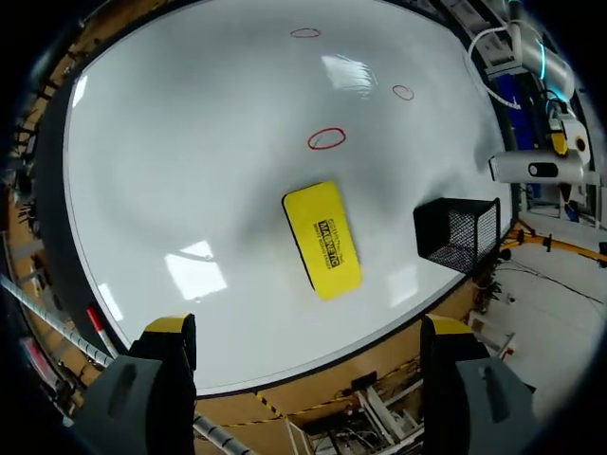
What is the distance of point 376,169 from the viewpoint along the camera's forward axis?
8.27 inches

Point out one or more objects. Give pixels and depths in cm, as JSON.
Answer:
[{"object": "eraser", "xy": [321, 240], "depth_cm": 17.9}]

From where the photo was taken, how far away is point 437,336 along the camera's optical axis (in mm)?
62

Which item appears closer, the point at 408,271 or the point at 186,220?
the point at 186,220

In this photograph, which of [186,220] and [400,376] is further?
[400,376]

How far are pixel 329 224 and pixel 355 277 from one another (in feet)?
0.200

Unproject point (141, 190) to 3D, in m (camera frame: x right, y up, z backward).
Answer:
(-0.173, 0.044, -0.151)

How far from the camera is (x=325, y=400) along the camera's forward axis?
1.302 meters

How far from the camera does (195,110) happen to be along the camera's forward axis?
15.3 cm

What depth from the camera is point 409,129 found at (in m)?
0.214

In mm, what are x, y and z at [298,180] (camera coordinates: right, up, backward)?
(-10, 50, -191)

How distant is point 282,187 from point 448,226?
0.187 m

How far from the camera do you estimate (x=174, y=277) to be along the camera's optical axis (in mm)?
174

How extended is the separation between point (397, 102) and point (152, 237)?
0.334 meters

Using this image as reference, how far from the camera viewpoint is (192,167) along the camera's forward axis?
0.535 feet

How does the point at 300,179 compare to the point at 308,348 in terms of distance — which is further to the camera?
the point at 308,348

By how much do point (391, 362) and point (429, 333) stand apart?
186.0 cm

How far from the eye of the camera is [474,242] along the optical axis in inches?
5.78
